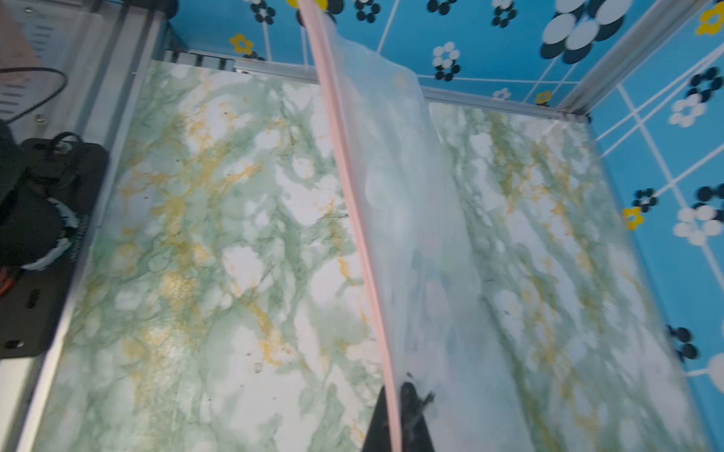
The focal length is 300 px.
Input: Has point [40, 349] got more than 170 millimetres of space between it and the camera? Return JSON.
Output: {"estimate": true}
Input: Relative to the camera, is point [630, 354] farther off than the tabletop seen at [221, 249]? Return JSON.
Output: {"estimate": true}
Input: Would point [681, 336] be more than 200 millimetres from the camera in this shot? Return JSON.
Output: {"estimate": true}
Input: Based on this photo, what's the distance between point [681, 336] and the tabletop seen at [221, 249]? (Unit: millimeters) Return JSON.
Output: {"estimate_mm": 636}
